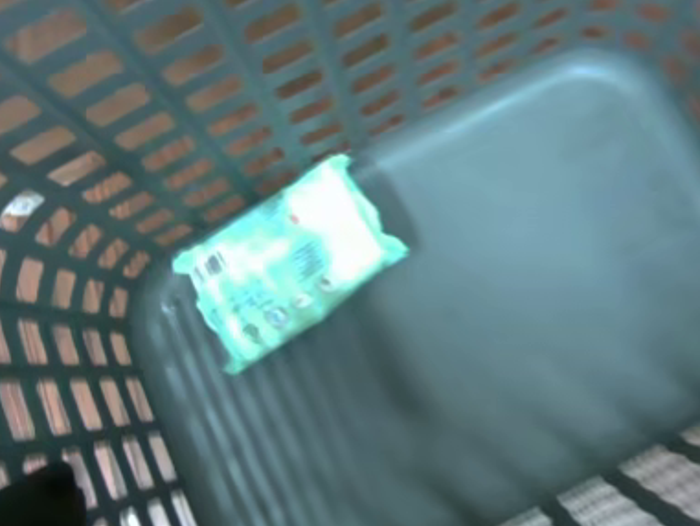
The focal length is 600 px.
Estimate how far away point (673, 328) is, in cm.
34.1
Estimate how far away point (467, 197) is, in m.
0.368
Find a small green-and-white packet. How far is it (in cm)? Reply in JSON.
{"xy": [285, 262], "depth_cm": 34.7}
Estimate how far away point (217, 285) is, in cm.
35.0
